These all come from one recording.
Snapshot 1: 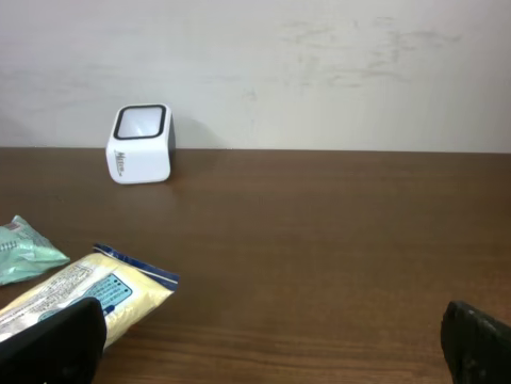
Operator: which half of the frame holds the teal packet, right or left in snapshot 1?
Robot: left
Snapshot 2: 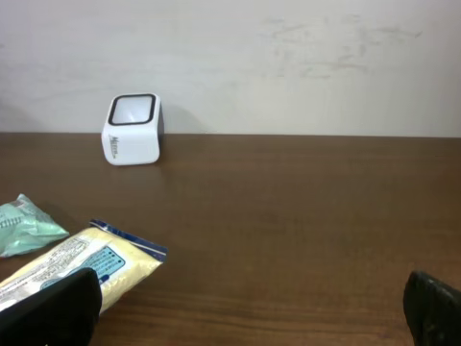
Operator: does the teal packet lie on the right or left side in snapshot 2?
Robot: left
